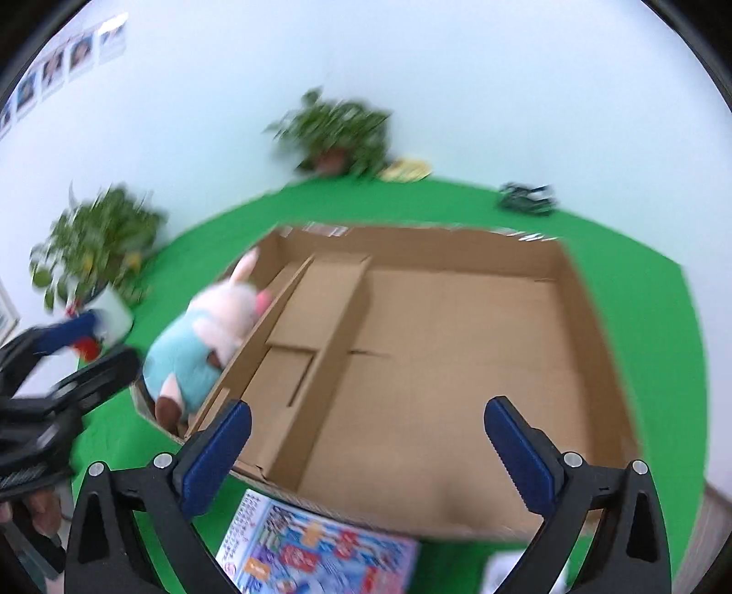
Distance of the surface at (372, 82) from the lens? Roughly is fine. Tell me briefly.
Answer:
Depth: 83 centimetres.
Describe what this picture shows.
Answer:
An open gripper with blue pads faces an open cardboard box on a green surface, with a plush toy at the box's left side, a colorful printed item in front, and potted plants near a white wall.
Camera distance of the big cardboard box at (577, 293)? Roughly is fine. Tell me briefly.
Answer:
Roughly 27 centimetres from the viewpoint.
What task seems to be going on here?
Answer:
Packing or unpacking a cardboard box
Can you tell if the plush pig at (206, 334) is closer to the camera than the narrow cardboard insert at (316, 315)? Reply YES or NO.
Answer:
YES
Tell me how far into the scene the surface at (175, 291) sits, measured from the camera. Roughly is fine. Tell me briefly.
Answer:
Maybe 54 centimetres.
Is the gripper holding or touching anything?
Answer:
No, the gripper's jaws are open and nothing is held between them.
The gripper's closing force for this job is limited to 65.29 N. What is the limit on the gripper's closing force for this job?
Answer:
The closing force is limited to 65.29 N.
